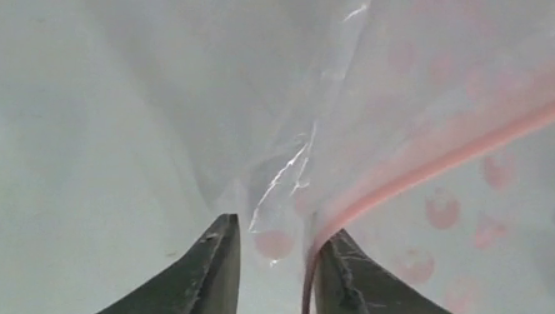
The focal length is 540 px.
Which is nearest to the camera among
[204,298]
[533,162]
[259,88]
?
[204,298]

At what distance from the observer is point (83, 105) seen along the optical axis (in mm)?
366

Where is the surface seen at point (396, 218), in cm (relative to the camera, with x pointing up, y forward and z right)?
(-4.6, 40.4, 8.9)

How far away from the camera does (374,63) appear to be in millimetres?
423

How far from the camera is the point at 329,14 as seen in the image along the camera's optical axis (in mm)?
422

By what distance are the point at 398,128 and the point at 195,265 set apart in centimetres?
33.5

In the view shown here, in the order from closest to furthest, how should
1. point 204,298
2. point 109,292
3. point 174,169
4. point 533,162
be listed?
point 204,298, point 109,292, point 174,169, point 533,162

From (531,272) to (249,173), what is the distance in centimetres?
23.8

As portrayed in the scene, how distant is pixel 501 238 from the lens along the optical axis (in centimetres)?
42.1

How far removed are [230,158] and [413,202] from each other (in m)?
0.143

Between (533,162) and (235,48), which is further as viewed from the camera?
(533,162)

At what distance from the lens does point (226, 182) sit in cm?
37.9

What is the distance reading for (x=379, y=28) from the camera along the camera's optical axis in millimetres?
430

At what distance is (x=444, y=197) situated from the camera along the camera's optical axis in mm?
415

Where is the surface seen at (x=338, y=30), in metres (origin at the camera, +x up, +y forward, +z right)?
(0.099, 0.422, 0.047)

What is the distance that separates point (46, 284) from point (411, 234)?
25.6 centimetres

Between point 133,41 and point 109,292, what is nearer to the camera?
point 109,292

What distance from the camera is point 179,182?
371mm

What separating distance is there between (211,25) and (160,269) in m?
0.179

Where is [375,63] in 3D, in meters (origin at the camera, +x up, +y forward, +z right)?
(0.074, 0.424, 0.077)

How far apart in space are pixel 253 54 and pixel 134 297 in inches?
12.92

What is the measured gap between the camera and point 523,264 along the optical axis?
0.421 metres
